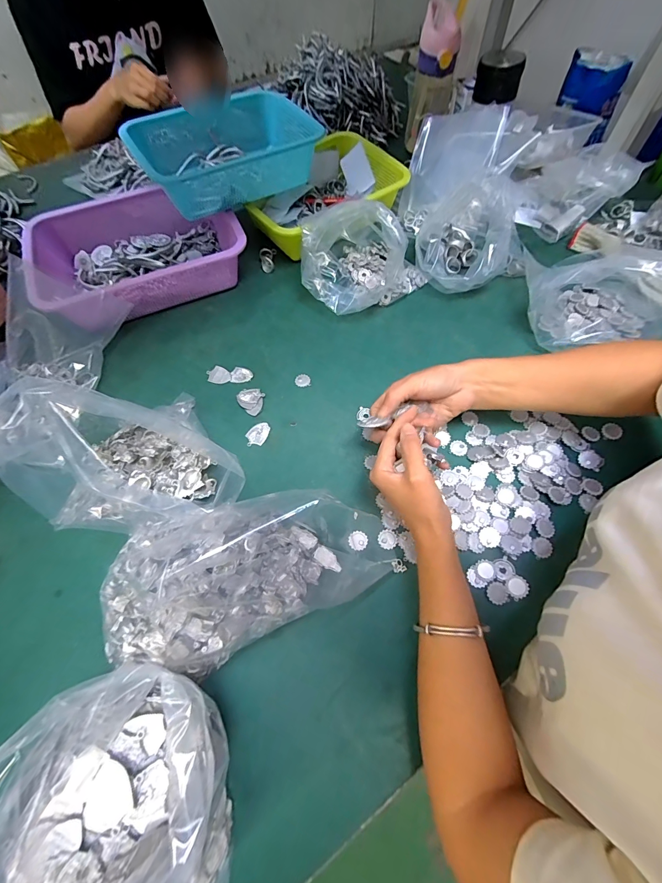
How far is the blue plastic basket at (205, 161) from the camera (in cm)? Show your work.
Opposite edges: (147, 175), (321, 125)
Real size: about 28.6 cm
Apparent size = sqrt((321 - 147)^2 + (175 - 125)^2) = 181 px
Focal length: about 350 px
Depth = focal length * real size / apparent size = 350 * 28.6 / 181 = 55.3 cm
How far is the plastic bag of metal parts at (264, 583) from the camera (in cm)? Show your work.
Opposite edges: (103, 636), (393, 558)
Real size: about 28.4 cm
Apparent size = sqrt((393 - 103)^2 + (636 - 558)^2) = 300 px
Depth = focal length * real size / apparent size = 350 * 28.4 / 300 = 33.1 cm
